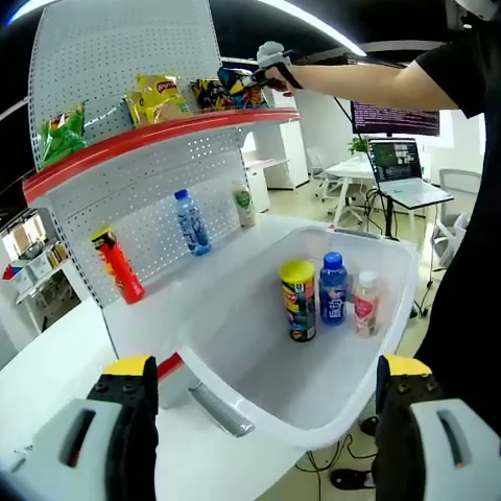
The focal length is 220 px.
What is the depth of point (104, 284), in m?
0.524
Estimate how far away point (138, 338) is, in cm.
39.2
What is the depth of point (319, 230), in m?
0.516
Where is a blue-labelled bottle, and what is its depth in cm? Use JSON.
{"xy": [331, 290], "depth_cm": 46.1}
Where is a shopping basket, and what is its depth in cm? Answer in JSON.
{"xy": [238, 343], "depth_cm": 43.6}
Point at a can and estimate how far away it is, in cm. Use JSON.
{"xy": [299, 301], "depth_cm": 43.5}
